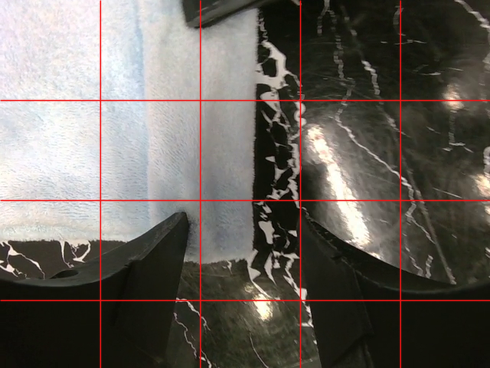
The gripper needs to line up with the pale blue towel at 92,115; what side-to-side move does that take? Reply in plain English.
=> Measured left/right from the fingertips, the pale blue towel at 92,115 sits 0.080m left.
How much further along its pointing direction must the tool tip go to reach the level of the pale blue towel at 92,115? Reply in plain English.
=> For the fingertips to be even with the pale blue towel at 92,115, the arm must advance 0.047m.
